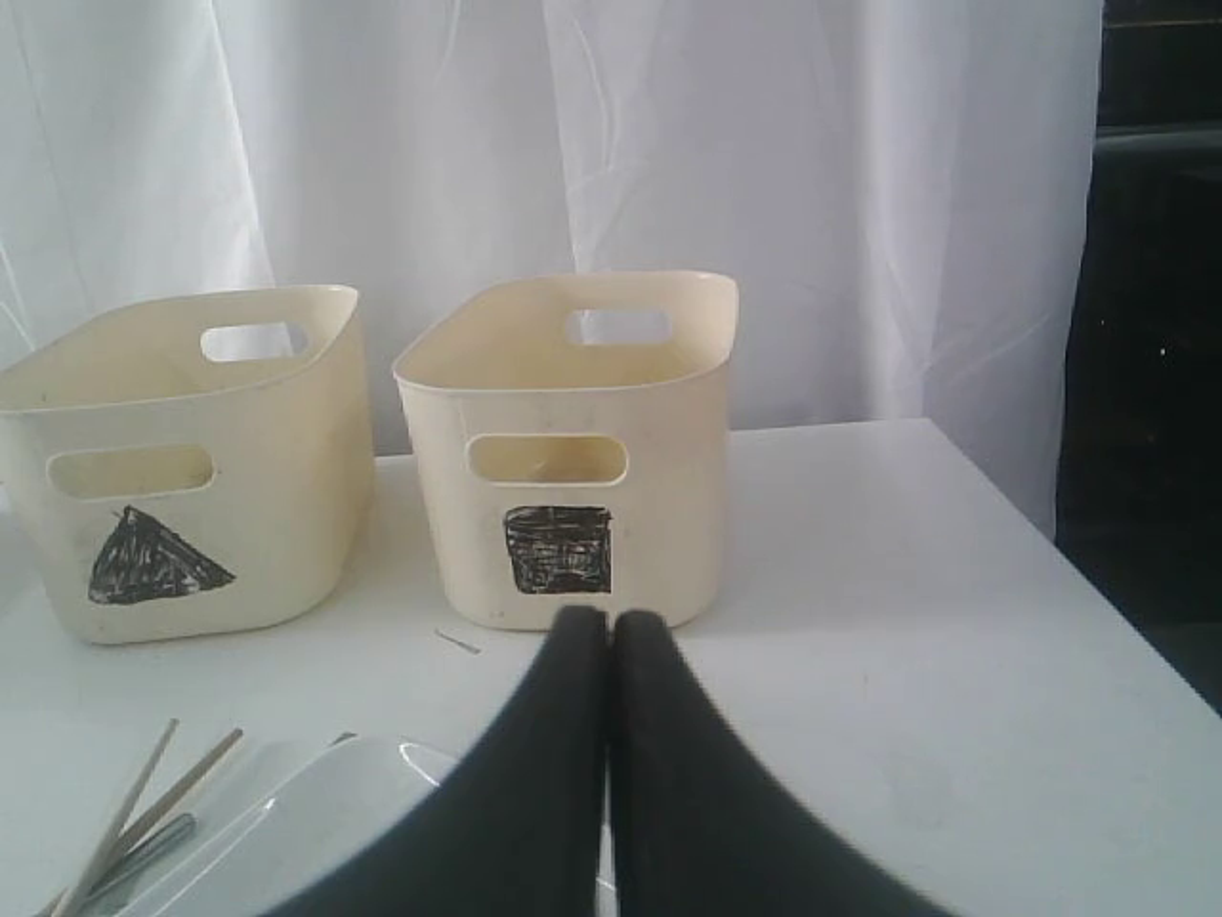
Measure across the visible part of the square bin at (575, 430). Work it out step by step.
True span ~ 16.5 cm
Opposite edges: (415, 450), (726, 450)
Apparent span = 726 - 415 = 311 px
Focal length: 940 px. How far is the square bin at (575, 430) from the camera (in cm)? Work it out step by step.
Depth = focal length * true span / apparent span = 940 * 16.5 / 311 = 49.9 cm
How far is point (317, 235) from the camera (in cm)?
73.7
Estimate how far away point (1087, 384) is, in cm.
160.2
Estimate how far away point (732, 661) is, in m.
0.492
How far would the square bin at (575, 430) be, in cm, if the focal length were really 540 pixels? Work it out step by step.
Depth = focal length * true span / apparent span = 540 * 16.5 / 311 = 28.6 cm
